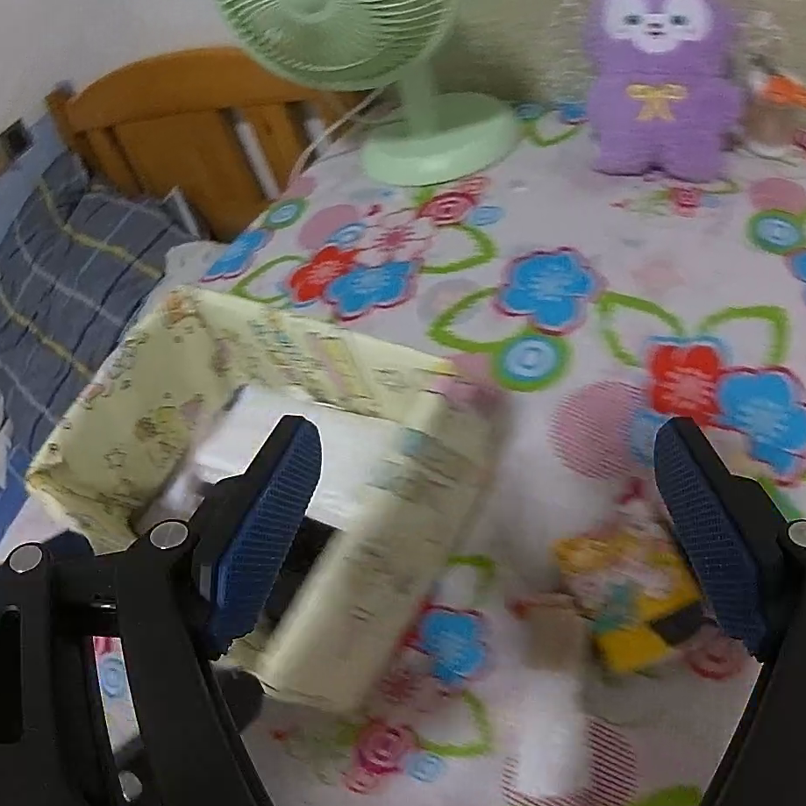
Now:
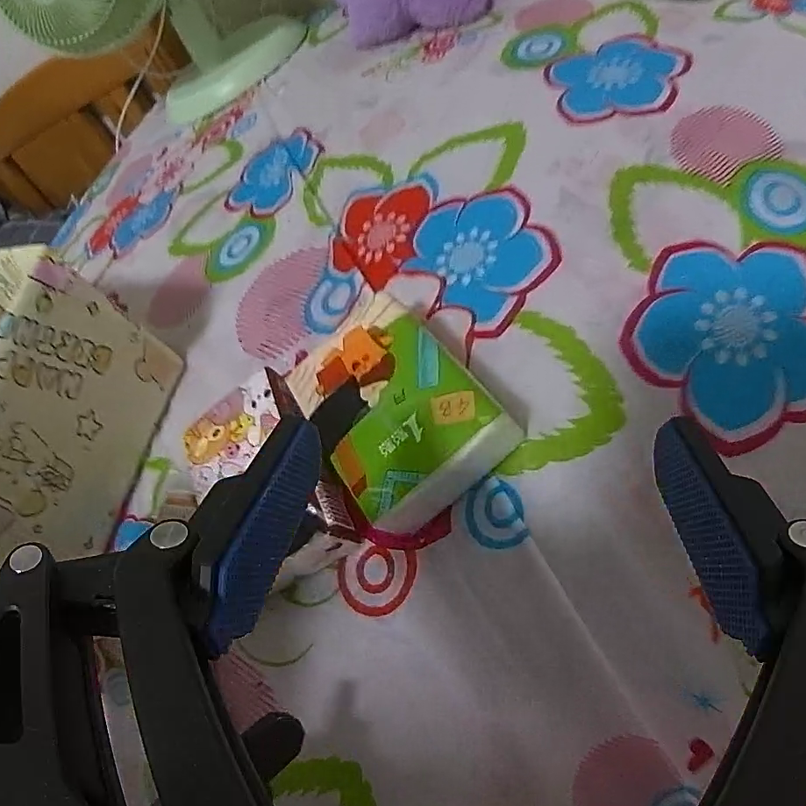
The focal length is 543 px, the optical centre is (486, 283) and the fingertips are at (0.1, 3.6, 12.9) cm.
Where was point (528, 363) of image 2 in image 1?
out of view
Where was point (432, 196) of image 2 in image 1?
[723, 360]
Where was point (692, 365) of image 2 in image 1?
out of view
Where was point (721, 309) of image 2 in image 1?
out of view
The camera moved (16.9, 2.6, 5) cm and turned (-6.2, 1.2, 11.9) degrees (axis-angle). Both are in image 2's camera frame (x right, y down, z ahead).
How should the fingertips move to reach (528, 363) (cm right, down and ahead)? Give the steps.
Same point in image 1: out of view, so can't triangulate
Depth: about 18.9 cm
Right of the camera = (x - centre x) * depth / focal length = (528 - 486) * 18.9 / 543 = 1.5 cm
Down from the camera = (y - centre y) * depth / focal length = (363 - 283) * 18.9 / 543 = 2.8 cm
Offset = (right, down, depth) - fingertips = (1.5, 2.8, 18.9) - (0.1, 3.6, 12.9) = (1.4, -0.8, 6.0) cm
Would the fingertips close on that exact spot? no
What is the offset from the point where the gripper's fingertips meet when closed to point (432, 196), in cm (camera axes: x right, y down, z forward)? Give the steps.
Same point in image 1: (723, 360)
Lens distortion: too large to triangulate
Depth: about 26.1 cm
Right of the camera = (x - centre x) * depth / focal length = (432 - 486) * 26.1 / 543 = -2.6 cm
Down from the camera = (y - centre y) * depth / focal length = (196 - 283) * 26.1 / 543 = -4.2 cm
Offset = (right, down, depth) - fingertips = (-2.6, -4.2, 26.1) - (0.1, 3.6, 12.9) = (-2.7, -7.8, 13.2) cm
Would the fingertips close on that exact spot? no
